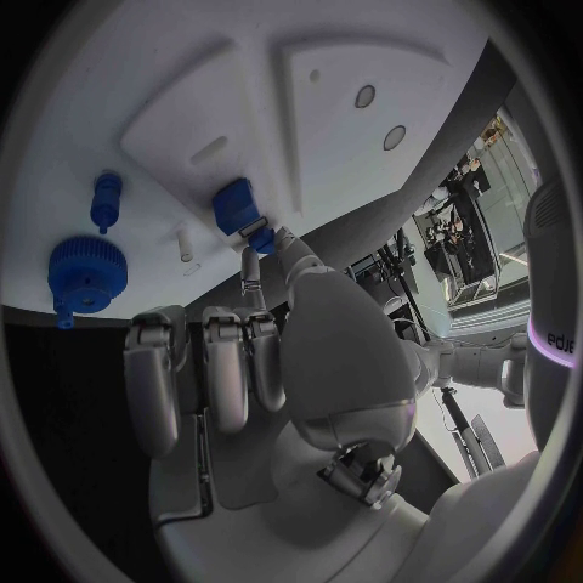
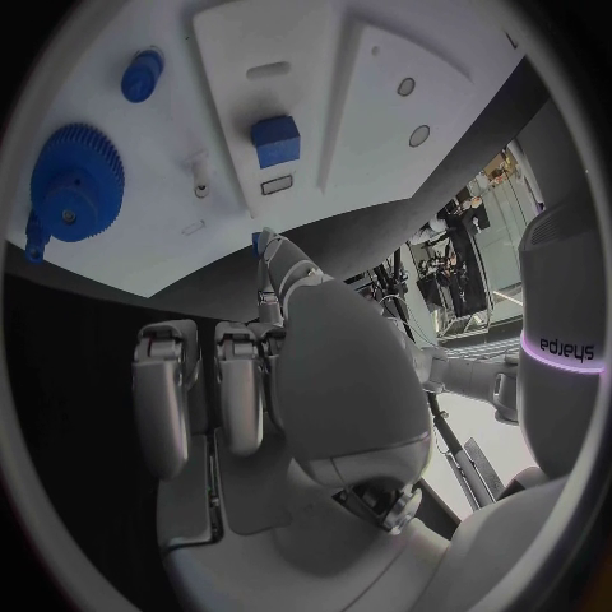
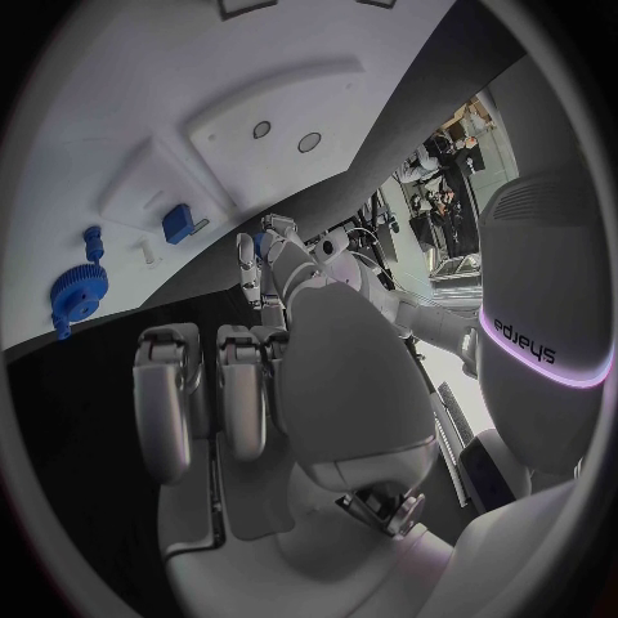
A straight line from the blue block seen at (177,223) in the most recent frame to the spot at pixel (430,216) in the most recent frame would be 336.9 centimeters long.
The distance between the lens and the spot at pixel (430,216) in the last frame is 232.2 centimeters.
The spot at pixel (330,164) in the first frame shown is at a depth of 9.7 centimeters.
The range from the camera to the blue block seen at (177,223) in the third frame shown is 10.3 centimeters.
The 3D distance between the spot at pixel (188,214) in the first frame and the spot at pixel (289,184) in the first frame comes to 7.0 centimeters.
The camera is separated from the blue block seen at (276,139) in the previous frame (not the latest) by 6.5 centimeters.
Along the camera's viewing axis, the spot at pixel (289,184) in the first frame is 10.6 centimeters out.
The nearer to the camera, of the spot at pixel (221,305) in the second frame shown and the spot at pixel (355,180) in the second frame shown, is the spot at pixel (355,180) in the second frame shown.
